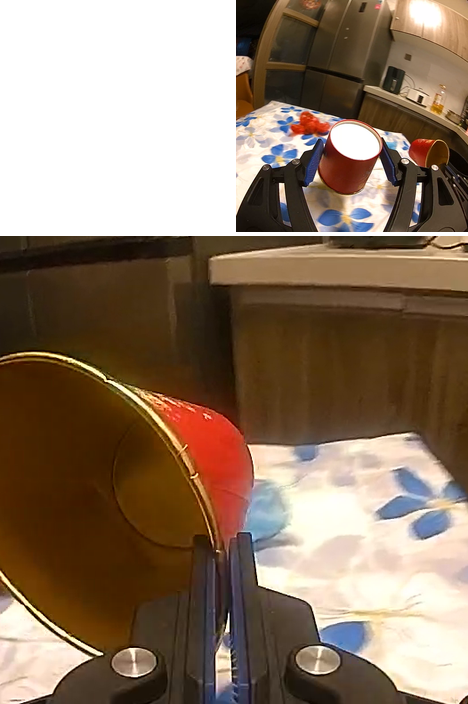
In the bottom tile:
depth check: the red lid at (99, 497) beyond pixel (286, 265)? True or false?
False.
Farther one, pixel (405, 482) or pixel (163, 276)?
Pixel (163, 276).
Please tell me the depth of pixel (128, 457) as seen from the camera. No need to be exact.
167 millimeters.
does the camera sit more than 300 millimeters from pixel (1, 380)
True or false?
False.
Pixel (1, 380) and the red lid at (99, 497): distance? No need to be exact.
51 millimeters.
Answer this for the image: pixel (204, 423) closer to the camera than pixel (141, 530)? True or false?
True.
